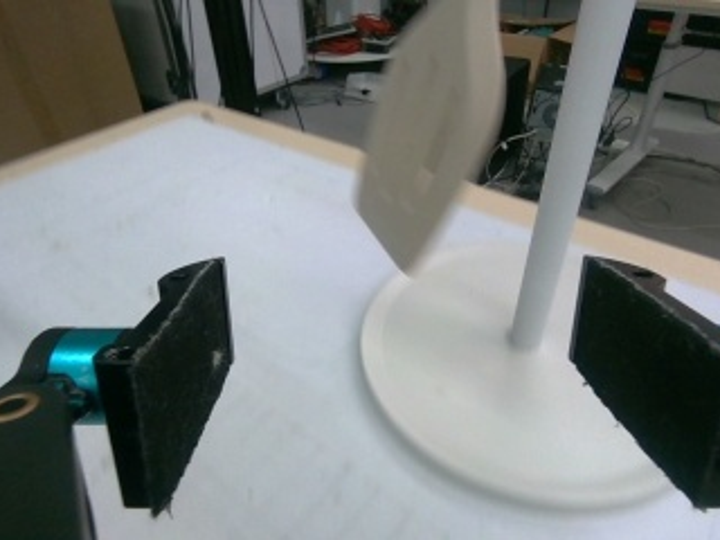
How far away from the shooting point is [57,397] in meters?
0.061

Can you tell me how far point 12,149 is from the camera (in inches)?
64.33

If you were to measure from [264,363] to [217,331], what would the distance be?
0.226m

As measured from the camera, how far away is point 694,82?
1589 millimetres

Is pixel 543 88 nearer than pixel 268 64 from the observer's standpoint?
Yes

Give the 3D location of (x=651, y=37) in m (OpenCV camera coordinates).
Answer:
(1.354, -1.082, 2.280)

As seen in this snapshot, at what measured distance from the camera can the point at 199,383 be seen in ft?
0.279

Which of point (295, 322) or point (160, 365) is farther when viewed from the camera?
point (295, 322)

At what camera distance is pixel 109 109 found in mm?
1823

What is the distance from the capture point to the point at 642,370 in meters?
0.082

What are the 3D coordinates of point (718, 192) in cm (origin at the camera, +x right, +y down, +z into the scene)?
(122.3, -26.5, 167.8)

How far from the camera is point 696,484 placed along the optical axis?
7.0cm

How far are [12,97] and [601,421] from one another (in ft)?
6.354

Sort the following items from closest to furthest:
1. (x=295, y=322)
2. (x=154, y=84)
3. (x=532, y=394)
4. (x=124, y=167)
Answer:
1. (x=532, y=394)
2. (x=295, y=322)
3. (x=124, y=167)
4. (x=154, y=84)

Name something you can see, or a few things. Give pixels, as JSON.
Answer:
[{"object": "spatula", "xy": [435, 124]}]

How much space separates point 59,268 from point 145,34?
6.693 ft

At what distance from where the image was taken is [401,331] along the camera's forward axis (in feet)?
1.028

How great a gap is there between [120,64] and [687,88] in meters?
1.980
